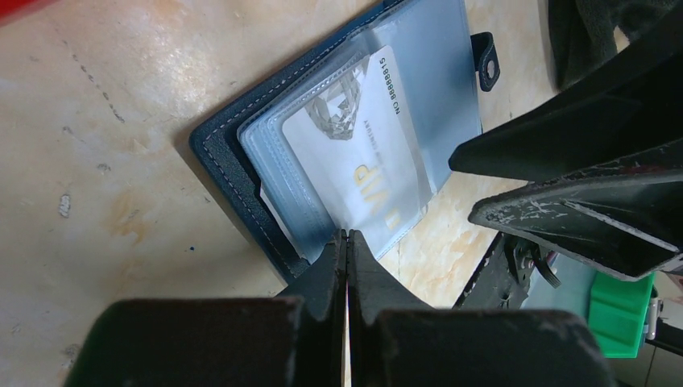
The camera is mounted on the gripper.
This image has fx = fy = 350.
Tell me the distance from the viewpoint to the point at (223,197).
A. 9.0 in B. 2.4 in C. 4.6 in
C. 4.6 in
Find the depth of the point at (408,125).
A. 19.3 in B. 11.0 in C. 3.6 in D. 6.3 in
D. 6.3 in
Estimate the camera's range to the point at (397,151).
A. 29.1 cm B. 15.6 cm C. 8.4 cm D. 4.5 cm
B. 15.6 cm
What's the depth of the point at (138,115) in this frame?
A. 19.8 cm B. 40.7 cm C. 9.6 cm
C. 9.6 cm
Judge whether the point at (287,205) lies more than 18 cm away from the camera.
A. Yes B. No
B. No
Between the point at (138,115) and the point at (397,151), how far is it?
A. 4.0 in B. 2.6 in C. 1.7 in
A. 4.0 in
